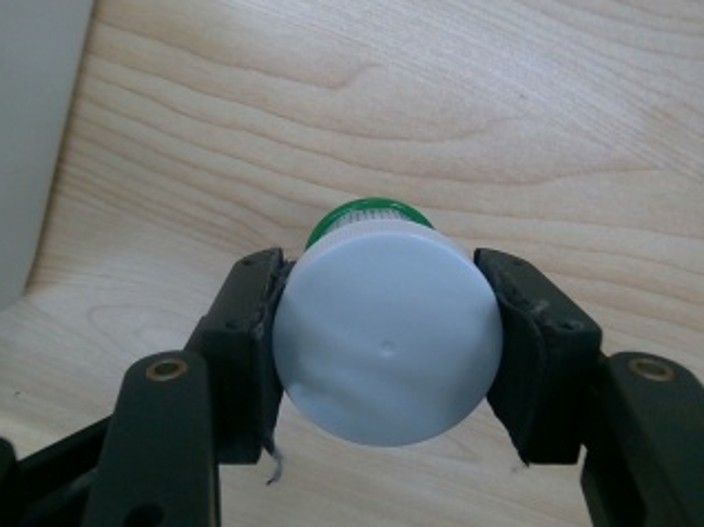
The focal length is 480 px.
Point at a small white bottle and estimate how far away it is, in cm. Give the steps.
Position in the image: (386, 333)
Endpoints: (289, 279), (493, 381)
Span in pixels = sqrt((493 - 289)^2 + (381 - 279)^2) = 228 px
Physical span ≈ 4.2 cm
Distance = focal length * physical span / span in pixels = 480 * 4.2 / 228 = 8.8 cm
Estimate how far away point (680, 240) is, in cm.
18.1
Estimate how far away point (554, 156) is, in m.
0.176
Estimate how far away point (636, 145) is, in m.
0.174
